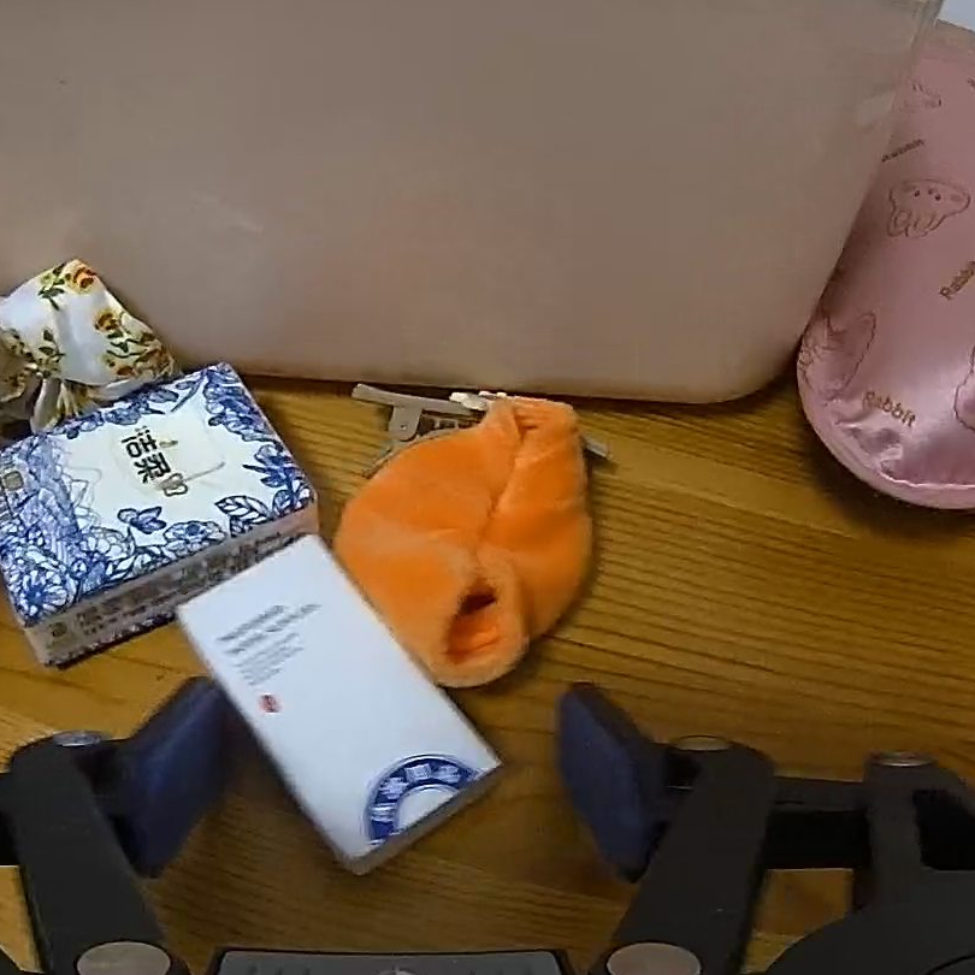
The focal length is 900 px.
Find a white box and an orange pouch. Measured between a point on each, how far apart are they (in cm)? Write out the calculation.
White box: at (341, 711), depth ≈ 15.0 cm
Orange pouch: at (485, 531), depth ≈ 16.6 cm
Gap across the image ≈ 4.0 cm
Depth gap = 16.6 − 15.0 = 1.6 cm
Straight-line distance = √(gap across the image² + depth gap²) = √(4.0² + 1.6²) = 4.3 cm
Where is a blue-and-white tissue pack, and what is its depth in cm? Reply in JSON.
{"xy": [148, 495], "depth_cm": 17.3}
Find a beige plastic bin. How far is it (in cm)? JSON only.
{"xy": [329, 134], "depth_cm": 15.9}
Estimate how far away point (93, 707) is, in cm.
16.6
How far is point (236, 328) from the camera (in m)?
0.21
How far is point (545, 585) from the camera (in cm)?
16.6
